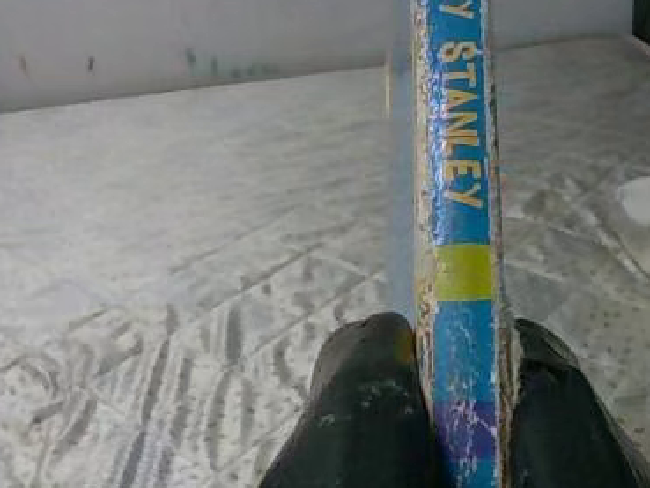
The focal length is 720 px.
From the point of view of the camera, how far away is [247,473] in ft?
1.793

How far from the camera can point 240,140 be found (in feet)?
3.702

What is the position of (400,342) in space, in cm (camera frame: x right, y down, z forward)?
(0.9, 1.2, 8.4)

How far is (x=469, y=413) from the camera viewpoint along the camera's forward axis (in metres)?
0.069

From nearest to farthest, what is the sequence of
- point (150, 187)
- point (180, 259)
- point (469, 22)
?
point (469, 22), point (180, 259), point (150, 187)

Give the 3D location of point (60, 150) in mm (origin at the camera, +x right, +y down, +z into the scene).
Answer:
(-413, -145, 1194)

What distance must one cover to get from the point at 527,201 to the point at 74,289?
525 millimetres

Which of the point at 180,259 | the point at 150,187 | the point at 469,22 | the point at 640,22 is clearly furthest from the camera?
the point at 640,22

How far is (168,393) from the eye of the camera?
64.2 cm

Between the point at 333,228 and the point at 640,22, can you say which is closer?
the point at 333,228

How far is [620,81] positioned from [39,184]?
0.894 m

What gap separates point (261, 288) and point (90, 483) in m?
0.272

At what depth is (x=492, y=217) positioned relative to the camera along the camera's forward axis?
0.081m

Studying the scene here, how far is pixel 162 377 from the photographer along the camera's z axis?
0.663 m

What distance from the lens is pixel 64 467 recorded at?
0.585 m

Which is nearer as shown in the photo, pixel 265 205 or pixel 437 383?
pixel 437 383

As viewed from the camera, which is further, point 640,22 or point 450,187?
point 640,22

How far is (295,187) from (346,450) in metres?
0.902

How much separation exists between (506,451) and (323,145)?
40.01 inches

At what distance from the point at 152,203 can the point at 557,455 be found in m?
0.953

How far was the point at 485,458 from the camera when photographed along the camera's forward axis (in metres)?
0.067

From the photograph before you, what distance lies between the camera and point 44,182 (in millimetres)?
1096

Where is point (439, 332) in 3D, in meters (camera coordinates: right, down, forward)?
(0.012, 0.009, 0.075)
